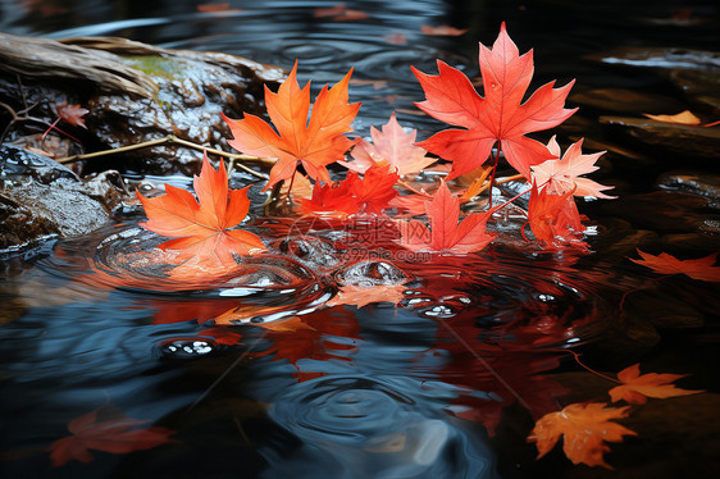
Question: How wide do my fingers need to spread to hold the maple leaf located at (492, 110)? Tell me briefly.
Answer: Probably around 8.9cm.

Question: Need the closer of the floating leaf located at (580, 432) and the maple leaf located at (492, 110) to the camera. Answer in a sentence.
Answer: The floating leaf is nearer the lens.

Question: What's the distance to the submerged leaf located at (105, 438) from the camera position? Tell me briefly.
Answer: 37.7cm or so.

